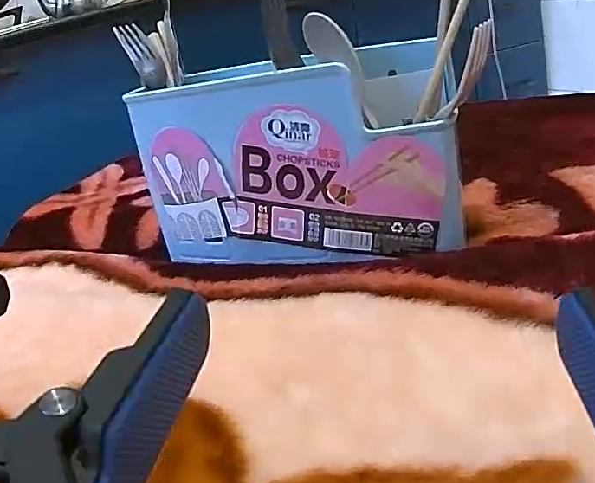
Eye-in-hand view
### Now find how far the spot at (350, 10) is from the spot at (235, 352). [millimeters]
947 millimeters

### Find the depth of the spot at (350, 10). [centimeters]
101.2 centimeters

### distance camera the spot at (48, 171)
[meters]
0.778 meters

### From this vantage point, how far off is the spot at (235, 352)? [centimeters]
23.2 centimeters

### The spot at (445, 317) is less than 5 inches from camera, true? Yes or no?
no

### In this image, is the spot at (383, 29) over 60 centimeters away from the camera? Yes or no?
yes

